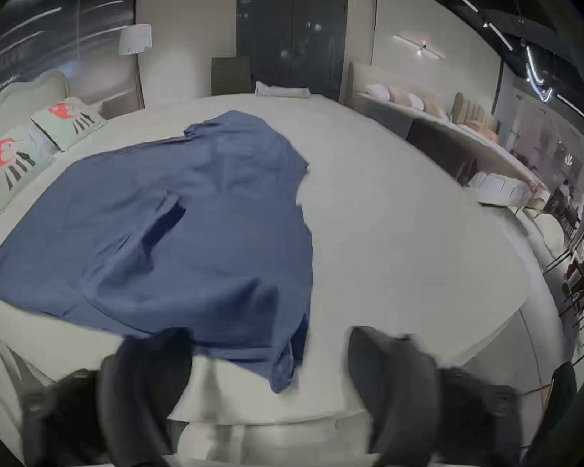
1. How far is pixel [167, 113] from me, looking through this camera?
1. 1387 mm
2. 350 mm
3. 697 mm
3
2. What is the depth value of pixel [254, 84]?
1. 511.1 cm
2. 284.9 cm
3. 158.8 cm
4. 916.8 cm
3
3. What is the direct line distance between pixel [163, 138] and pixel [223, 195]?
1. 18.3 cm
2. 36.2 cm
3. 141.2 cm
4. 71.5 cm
2
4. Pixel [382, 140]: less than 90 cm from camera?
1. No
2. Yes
2
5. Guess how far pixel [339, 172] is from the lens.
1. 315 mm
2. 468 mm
1
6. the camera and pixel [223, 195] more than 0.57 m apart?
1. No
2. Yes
1
